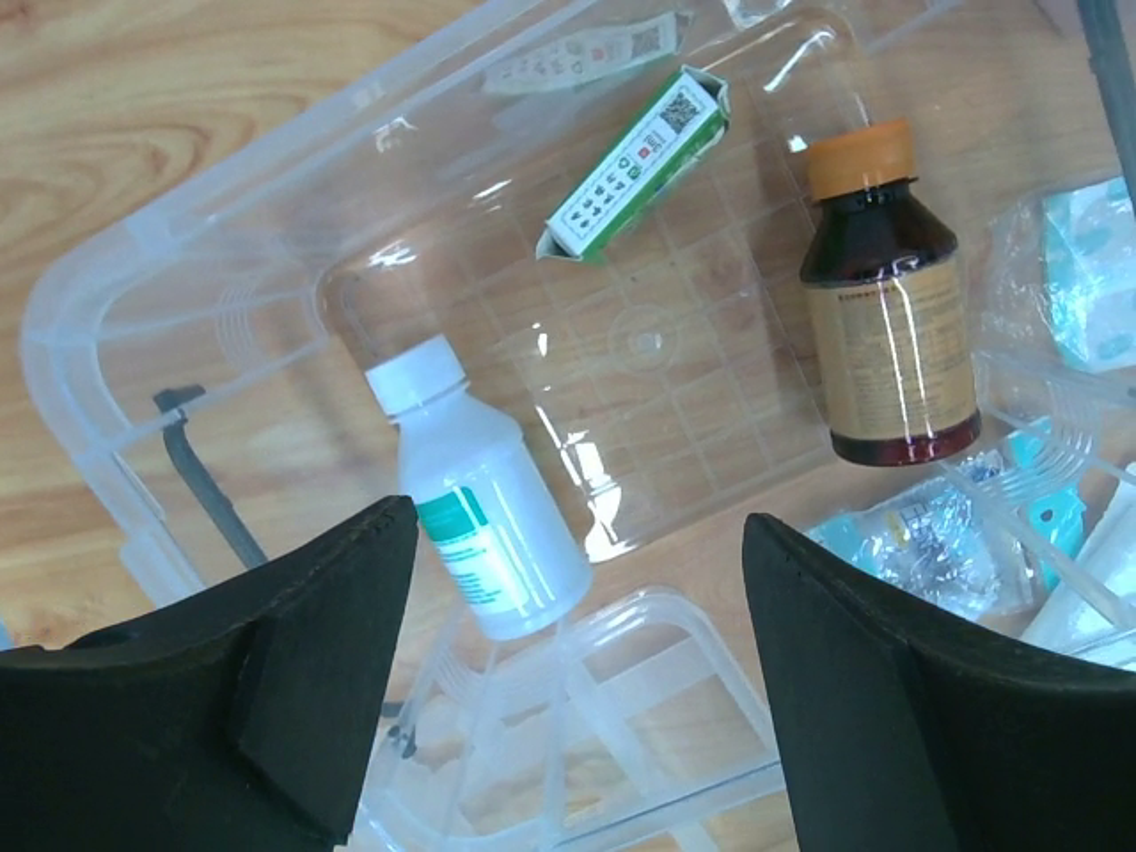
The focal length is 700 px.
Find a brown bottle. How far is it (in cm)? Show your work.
Location: (877, 270)
Endpoints: (855, 132), (917, 462)
Size in the image = √((917 - 855)² + (462 - 132)²) = 336 px
Real size ≈ 9.8 cm
Distance from the camera = focal length · real size / size in the image = 700 · 9.8 / 336 = 20.4 cm
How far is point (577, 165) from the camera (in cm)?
23.1
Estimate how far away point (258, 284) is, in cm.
24.6
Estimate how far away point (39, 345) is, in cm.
13.6
